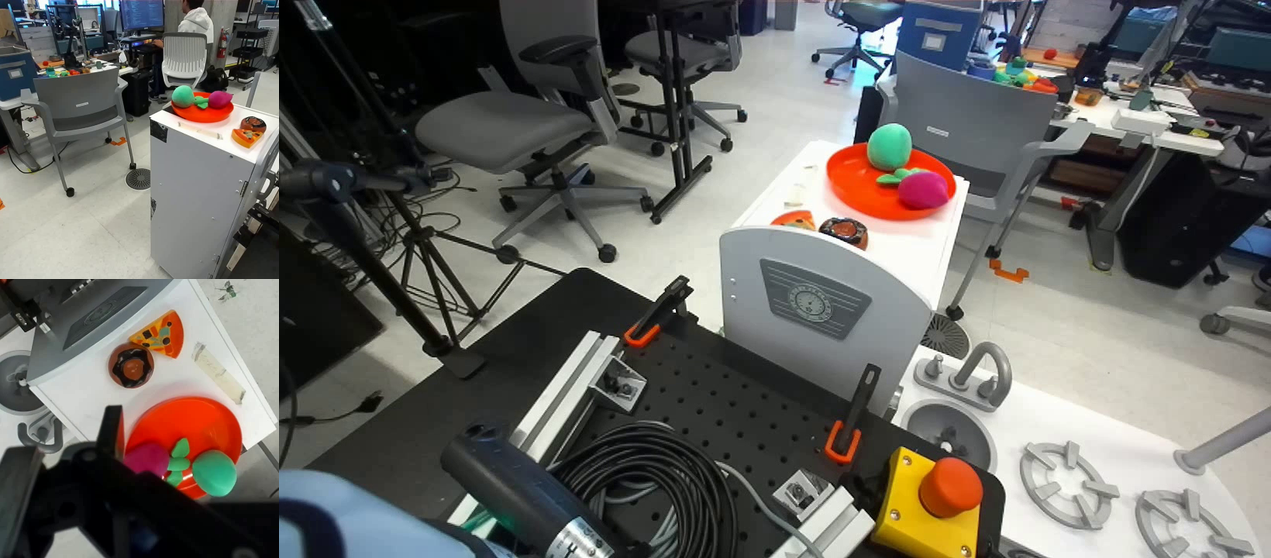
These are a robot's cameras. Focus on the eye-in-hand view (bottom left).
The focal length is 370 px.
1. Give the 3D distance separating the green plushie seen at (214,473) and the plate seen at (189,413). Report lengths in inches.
About 3.7 inches apart.
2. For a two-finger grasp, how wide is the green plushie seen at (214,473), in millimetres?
68 millimetres
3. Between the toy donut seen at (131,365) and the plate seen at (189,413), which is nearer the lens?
The toy donut is the nearer one.
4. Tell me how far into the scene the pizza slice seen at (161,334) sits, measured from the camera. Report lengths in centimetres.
It's roughly 47.1 centimetres from the lens.
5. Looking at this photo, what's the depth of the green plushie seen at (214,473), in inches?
The green plushie seen at (214,473) sits about 20.9 inches away.
